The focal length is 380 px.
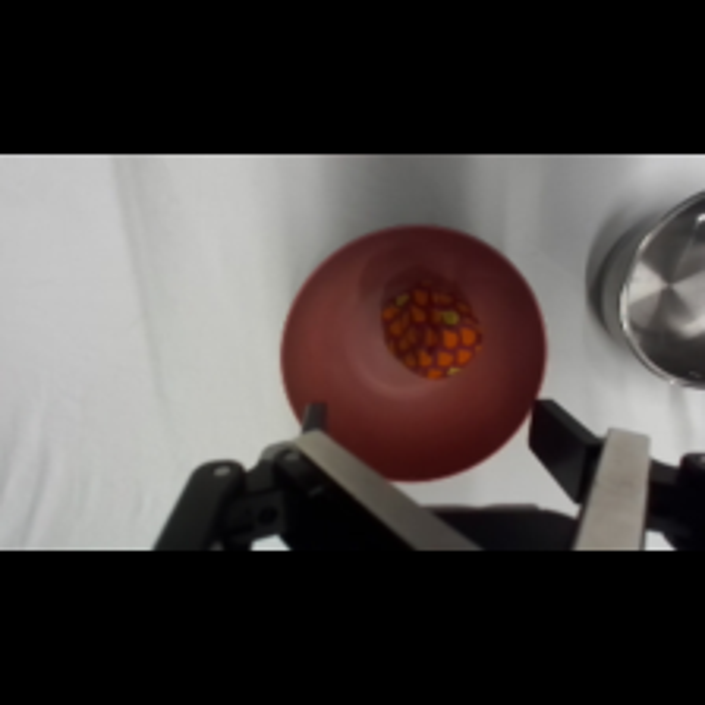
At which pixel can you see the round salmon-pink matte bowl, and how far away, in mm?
[338, 369], 305 mm

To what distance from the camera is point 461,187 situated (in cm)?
27.9

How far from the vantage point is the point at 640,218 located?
0.280m

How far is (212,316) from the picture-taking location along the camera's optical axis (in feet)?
1.005

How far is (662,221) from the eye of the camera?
0.784 feet

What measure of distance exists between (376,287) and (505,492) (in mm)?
211

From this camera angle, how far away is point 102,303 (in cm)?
30.7

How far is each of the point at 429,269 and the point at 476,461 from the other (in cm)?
14.4

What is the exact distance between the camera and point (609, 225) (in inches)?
11.08

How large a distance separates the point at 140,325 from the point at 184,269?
0.061 meters

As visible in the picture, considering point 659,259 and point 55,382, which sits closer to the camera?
point 659,259

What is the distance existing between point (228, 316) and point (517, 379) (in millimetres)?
225

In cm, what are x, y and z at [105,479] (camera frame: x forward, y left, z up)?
(34.3, 22.4, -11.1)

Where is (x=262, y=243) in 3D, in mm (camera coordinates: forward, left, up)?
(292, 70, 87)

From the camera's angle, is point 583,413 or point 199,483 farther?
point 583,413

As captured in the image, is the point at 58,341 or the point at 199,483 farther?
the point at 58,341

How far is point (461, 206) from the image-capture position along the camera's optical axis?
28.2cm

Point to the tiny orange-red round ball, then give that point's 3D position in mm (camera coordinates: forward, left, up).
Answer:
[432, 328], at (295, -61, 22)

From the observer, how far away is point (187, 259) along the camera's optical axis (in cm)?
29.7
